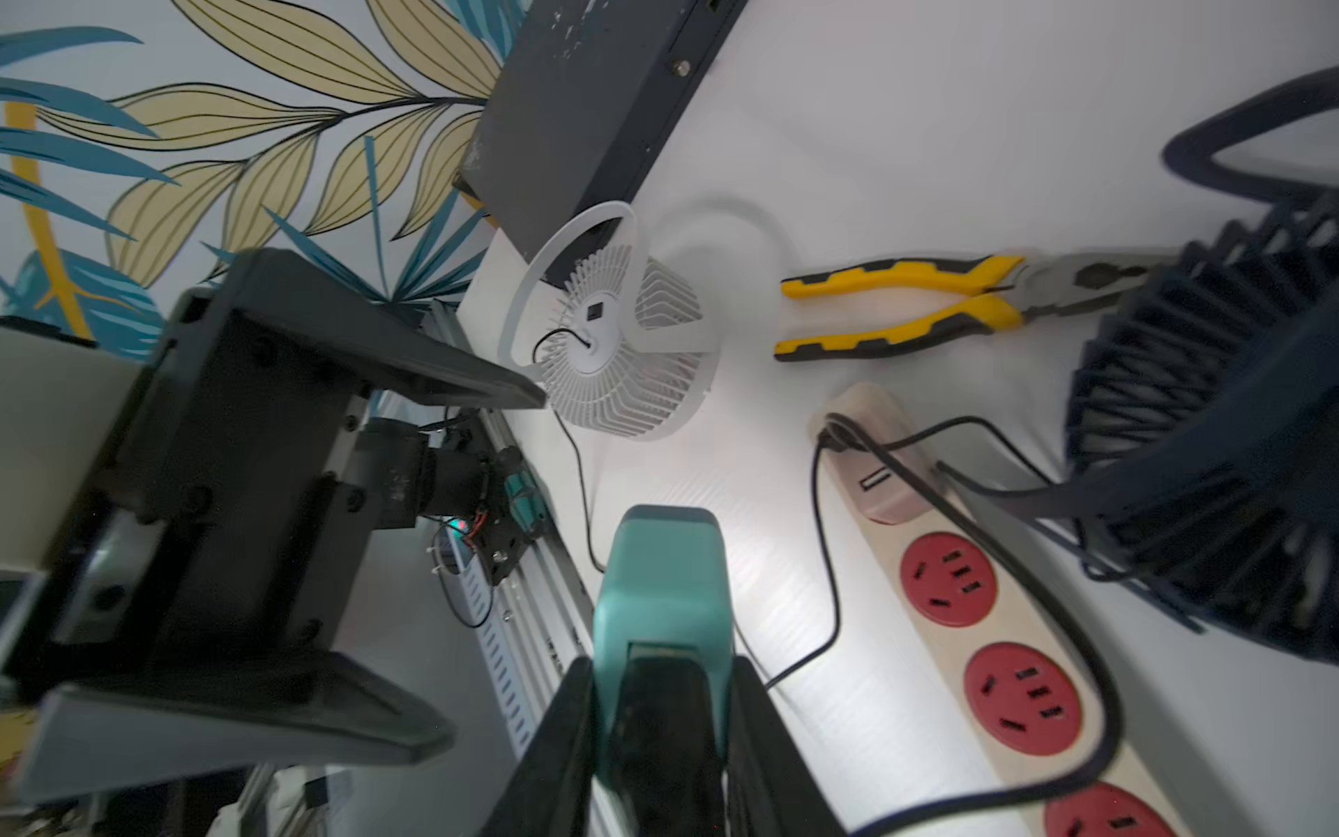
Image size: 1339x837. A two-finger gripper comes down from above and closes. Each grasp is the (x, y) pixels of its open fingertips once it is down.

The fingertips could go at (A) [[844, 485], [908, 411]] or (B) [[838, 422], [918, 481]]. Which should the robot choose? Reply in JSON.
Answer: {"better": "A", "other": "slips"}

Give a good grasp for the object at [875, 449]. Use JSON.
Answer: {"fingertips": [[868, 483], [906, 432]]}

